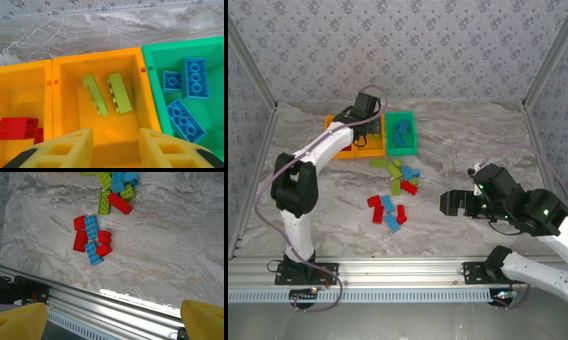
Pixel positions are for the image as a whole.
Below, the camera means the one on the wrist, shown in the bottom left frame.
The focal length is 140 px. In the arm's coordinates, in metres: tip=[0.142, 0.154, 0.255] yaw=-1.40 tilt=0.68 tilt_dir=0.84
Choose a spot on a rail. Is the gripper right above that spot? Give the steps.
Rail: pixel (115, 311)
Where the gripper would land: (161, 278)
Gap right in the picture ≈ -0.121 m
Gap up in the picture ≈ -0.093 m
Picture right, in the arm's axes = (cos(yaw), sin(yaw)) = (cos(-1.40), sin(-1.40)) = (0.170, -0.985)
Picture up, in the arm's axes = (-sin(yaw), cos(yaw)) = (0.985, 0.170)
Move = gap right · picture right + gap up · picture up = -0.121 · (0.170, -0.985) + (-0.093) · (0.985, 0.170) = (-0.112, 0.103) m
New position = tip + move = (0.142, 0.154) + (-0.112, 0.103) = (0.030, 0.257) m
Length of the move = √((-0.112)² + 0.103²) = 0.152 m
Lined up (within 0.02 m)? 0.152 ≥ 0.02, so no
